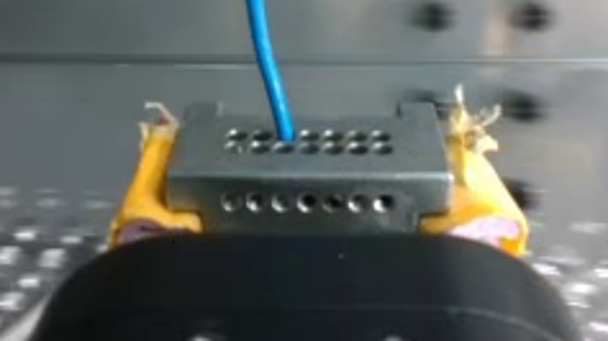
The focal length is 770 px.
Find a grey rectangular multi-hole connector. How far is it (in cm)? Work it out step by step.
Location: (357, 178)
Endpoints: (170, 167), (447, 167)
Size in the image = 447 − 170 = 277 px
Real size ≈ 4.1 cm
Depth = focal length × real size / size in the image = 770 × 4.1 / 277 = 11.4 cm
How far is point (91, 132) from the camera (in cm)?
29.0
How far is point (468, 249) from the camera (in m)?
0.085
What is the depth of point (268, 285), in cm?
8.0
